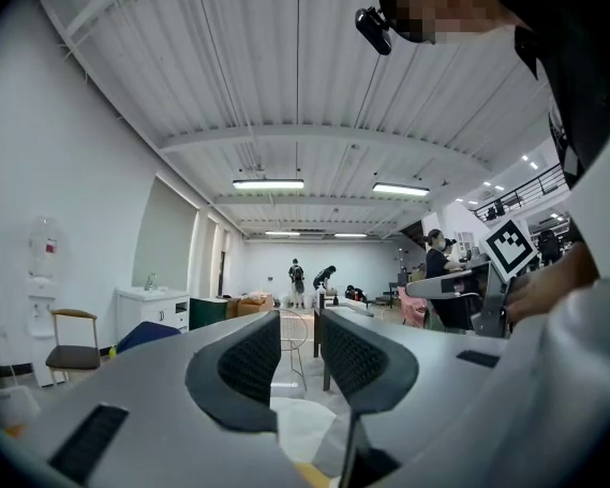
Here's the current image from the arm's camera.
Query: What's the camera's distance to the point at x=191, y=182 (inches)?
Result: 95.7 in.
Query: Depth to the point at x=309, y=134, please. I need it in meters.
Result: 1.625 m.
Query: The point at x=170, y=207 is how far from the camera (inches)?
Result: 88.1 in.
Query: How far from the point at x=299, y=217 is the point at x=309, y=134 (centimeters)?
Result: 311.5 cm.
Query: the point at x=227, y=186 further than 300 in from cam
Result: No.
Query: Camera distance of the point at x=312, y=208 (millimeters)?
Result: 4089 mm.
